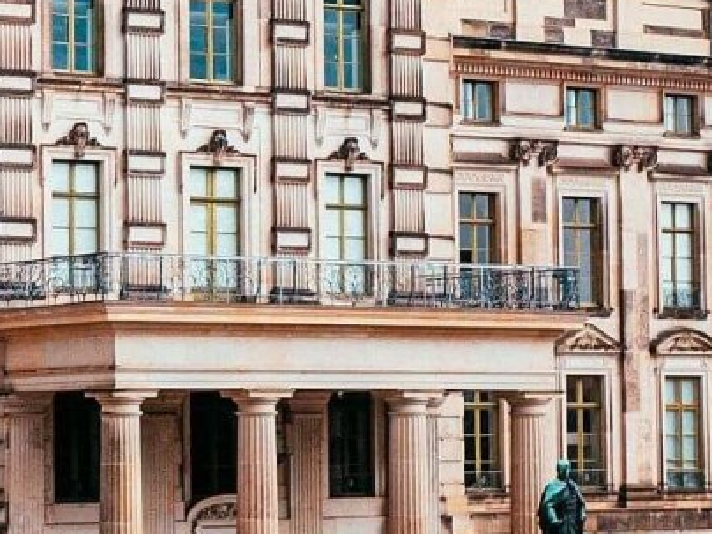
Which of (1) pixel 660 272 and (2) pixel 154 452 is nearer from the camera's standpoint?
(2) pixel 154 452

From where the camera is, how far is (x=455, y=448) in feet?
168

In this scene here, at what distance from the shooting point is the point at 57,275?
46229 mm

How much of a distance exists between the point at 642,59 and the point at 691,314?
5.09 meters

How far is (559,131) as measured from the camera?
56875 millimetres

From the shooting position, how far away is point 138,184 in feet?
156

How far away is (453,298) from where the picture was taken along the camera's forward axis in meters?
47.6

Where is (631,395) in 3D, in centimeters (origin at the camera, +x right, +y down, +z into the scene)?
(515, 243, 5737)

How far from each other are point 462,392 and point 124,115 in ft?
22.7

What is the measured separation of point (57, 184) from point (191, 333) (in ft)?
14.0

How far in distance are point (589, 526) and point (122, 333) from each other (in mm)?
14926

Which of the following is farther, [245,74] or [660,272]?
[660,272]

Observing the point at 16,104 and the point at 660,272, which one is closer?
the point at 16,104

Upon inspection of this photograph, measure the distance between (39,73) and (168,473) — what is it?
6.83 meters

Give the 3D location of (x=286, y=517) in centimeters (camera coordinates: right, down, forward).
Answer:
(-114, 411, 4919)

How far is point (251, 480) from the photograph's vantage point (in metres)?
45.1

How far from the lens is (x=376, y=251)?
164 feet

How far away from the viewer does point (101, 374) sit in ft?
145

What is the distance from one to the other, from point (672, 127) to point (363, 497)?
1200 centimetres

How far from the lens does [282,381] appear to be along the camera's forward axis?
4503 centimetres

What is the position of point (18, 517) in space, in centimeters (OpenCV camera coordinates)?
(-528, 394, 4660)
